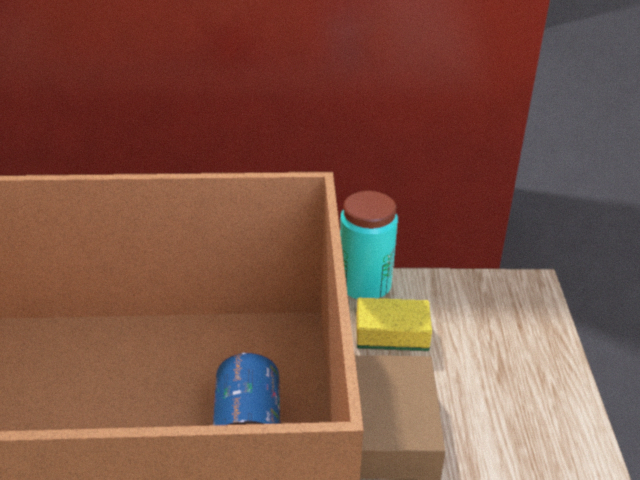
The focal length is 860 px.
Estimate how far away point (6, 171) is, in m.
1.50
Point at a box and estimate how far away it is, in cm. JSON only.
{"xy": [399, 418], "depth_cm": 94.8}
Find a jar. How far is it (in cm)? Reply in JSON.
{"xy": [368, 243], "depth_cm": 111.4}
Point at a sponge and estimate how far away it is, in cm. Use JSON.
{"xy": [393, 324], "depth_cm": 109.0}
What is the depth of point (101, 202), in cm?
103.0
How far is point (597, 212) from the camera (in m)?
2.49
